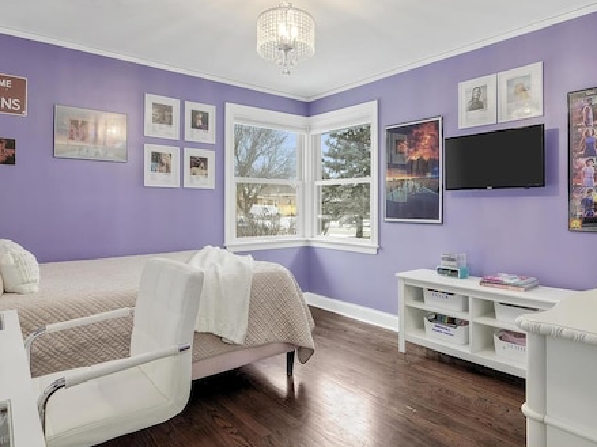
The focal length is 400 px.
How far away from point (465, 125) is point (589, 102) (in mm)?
867

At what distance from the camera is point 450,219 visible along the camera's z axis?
3.47 meters

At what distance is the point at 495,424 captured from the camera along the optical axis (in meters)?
2.27

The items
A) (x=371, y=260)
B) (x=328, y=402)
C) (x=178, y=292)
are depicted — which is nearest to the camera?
(x=178, y=292)

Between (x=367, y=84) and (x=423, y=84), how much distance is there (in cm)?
68

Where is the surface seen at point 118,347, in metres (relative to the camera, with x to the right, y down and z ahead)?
(-0.94, 0.64, 2.13)

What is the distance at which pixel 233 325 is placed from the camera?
244cm

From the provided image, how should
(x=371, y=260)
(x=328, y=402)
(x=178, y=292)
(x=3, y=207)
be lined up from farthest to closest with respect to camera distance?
(x=371, y=260) → (x=3, y=207) → (x=328, y=402) → (x=178, y=292)

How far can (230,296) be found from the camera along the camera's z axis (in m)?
2.47

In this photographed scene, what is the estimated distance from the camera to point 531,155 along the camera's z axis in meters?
2.85

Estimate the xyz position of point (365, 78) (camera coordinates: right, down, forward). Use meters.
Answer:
(0.69, -1.52, 4.08)

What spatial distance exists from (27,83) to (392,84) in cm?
316

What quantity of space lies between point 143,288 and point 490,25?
2948 millimetres

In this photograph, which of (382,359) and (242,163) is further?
(242,163)

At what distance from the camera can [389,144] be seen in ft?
12.8

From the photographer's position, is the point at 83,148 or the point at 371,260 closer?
the point at 83,148

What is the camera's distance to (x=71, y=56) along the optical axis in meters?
3.23

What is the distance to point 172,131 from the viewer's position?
3.80 m

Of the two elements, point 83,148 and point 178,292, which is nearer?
point 178,292

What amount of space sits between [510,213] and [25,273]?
325 centimetres

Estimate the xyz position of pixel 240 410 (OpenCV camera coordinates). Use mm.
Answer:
(-342, 1092, 2412)

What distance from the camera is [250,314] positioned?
2.58 metres

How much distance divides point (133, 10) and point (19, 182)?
62.6 inches
